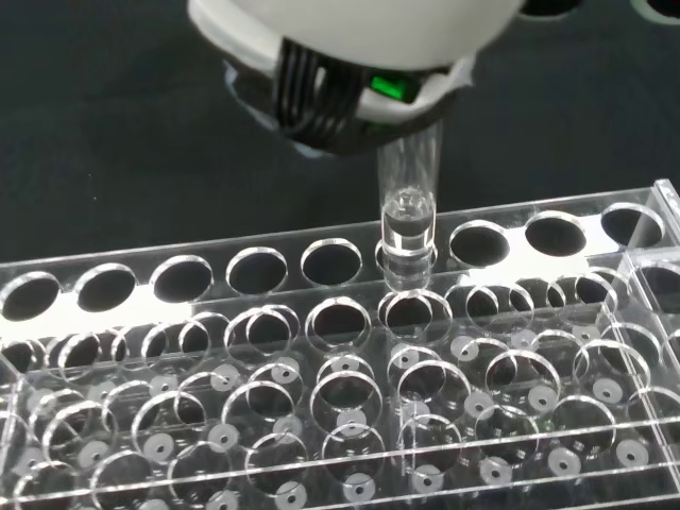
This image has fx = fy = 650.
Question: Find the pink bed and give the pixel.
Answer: pink bed not found

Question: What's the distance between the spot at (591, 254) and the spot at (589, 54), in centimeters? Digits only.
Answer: 22.3

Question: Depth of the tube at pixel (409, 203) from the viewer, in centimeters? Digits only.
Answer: 20.4

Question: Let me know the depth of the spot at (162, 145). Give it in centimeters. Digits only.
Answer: 36.2

